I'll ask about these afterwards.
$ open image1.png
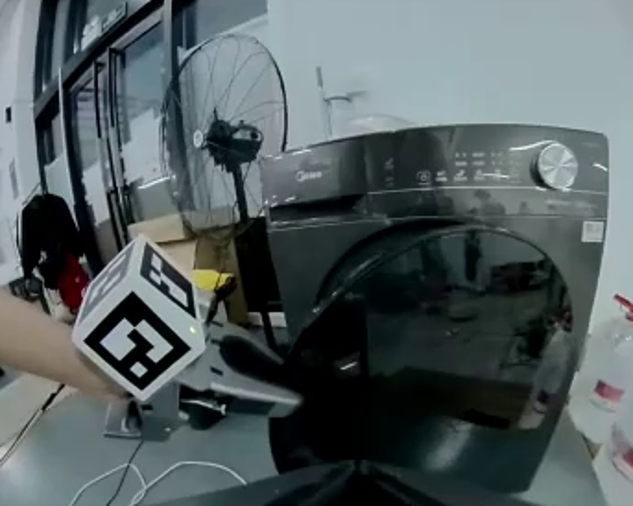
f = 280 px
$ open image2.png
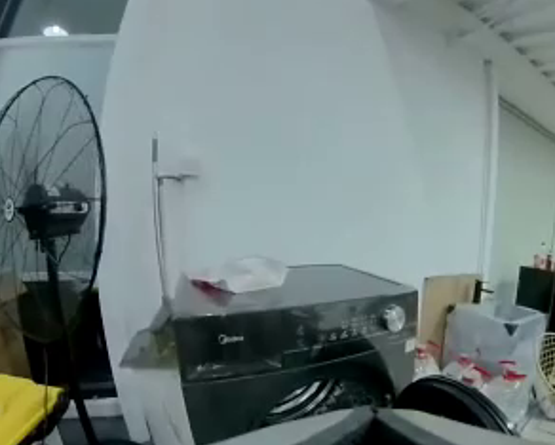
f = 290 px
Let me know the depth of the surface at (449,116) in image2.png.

169.4 cm

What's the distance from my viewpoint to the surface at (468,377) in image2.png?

89.0 cm

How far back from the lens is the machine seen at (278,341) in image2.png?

57.1 cm

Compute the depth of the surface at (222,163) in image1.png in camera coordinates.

115.9 cm

